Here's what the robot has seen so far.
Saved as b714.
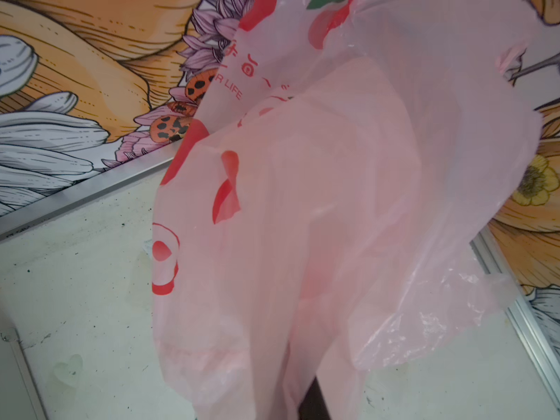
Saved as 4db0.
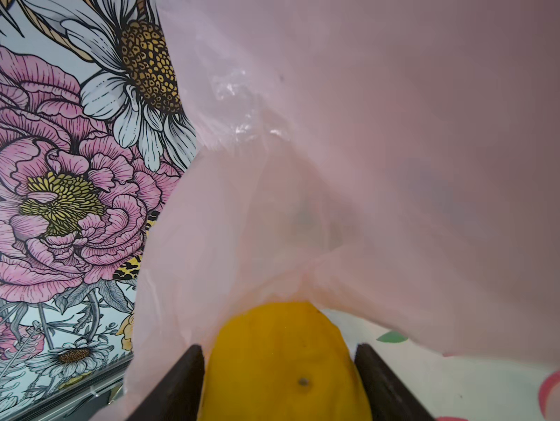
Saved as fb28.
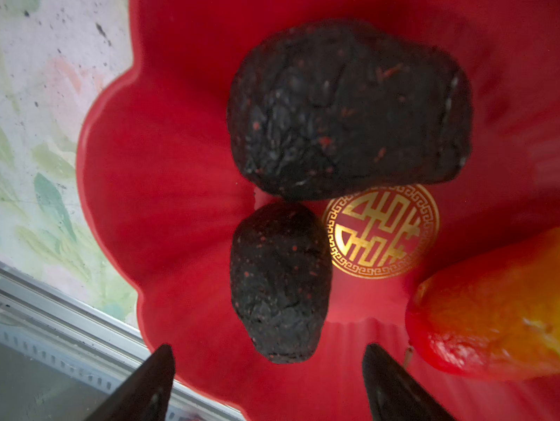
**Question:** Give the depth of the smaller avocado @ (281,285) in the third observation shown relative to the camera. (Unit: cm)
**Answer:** Around 9.0 cm.

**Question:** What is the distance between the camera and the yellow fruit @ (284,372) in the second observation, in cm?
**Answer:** Around 7.2 cm.

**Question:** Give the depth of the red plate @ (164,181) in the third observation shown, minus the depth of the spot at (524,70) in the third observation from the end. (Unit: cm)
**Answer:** -12.5 cm.

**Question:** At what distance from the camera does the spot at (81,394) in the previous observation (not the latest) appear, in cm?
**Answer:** Around 50.7 cm.

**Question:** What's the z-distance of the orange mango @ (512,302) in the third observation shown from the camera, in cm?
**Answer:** Around 9.5 cm.

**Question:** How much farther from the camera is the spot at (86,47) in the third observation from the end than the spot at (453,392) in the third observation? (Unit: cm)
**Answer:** 6.6 cm.

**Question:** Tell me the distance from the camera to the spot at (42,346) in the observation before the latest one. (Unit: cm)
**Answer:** Around 42.7 cm.

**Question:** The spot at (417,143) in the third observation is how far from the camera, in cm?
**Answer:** Around 6.5 cm.

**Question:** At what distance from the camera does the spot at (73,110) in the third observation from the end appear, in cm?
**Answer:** Around 24.6 cm.

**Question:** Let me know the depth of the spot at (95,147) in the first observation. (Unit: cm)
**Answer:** Around 29.9 cm.

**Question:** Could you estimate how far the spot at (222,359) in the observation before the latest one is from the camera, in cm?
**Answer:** Around 7.7 cm.

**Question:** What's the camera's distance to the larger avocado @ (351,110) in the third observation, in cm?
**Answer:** Around 5.7 cm.

